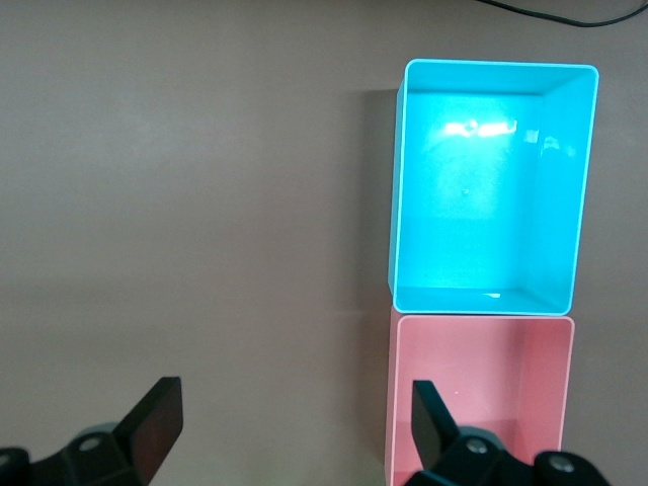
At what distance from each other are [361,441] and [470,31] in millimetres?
660

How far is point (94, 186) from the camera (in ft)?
1.921

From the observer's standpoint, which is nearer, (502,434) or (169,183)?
(169,183)

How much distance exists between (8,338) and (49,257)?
14.9cm

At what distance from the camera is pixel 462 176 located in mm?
592

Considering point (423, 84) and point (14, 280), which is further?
point (14, 280)

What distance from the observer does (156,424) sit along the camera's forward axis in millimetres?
127

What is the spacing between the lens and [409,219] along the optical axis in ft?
1.968

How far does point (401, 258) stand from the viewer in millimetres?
607

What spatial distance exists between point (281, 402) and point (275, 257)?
24.0 cm

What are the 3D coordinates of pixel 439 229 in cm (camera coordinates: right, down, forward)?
(17.4, -2.4, 60.2)

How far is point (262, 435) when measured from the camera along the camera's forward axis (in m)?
0.645

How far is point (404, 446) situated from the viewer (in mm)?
649

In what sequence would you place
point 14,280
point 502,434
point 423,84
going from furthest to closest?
point 502,434 > point 14,280 > point 423,84

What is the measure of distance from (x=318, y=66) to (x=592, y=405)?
0.698m

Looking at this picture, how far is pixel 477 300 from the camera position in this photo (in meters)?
0.566

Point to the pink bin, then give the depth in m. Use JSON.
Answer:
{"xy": [490, 375], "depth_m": 0.633}

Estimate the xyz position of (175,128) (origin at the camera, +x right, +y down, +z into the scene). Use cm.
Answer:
(-22.3, -17.2, 57.6)
